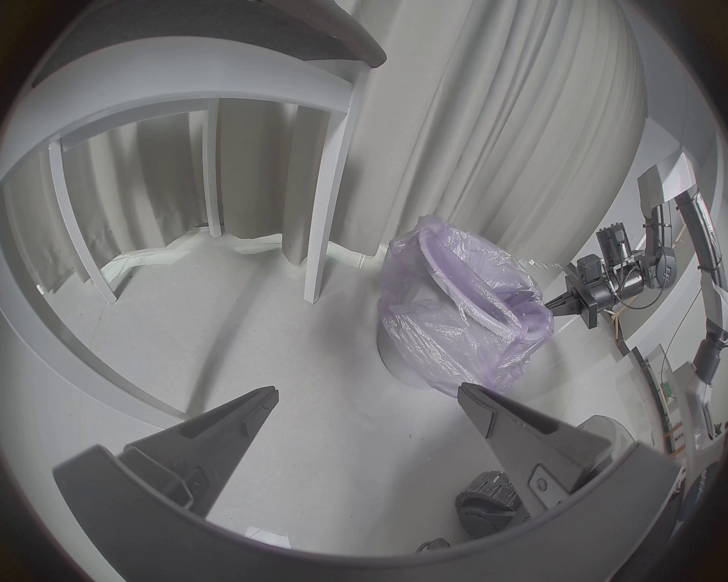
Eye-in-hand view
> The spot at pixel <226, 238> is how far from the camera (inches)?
approximately 19.8 inches
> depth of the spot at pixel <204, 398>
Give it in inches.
approximately 9.2 inches
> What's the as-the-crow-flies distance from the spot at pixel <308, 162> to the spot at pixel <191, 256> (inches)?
approximately 15.9 inches
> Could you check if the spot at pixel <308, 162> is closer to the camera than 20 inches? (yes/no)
yes
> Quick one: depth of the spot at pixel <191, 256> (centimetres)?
approximately 42.0 centimetres
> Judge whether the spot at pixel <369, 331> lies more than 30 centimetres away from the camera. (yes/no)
yes
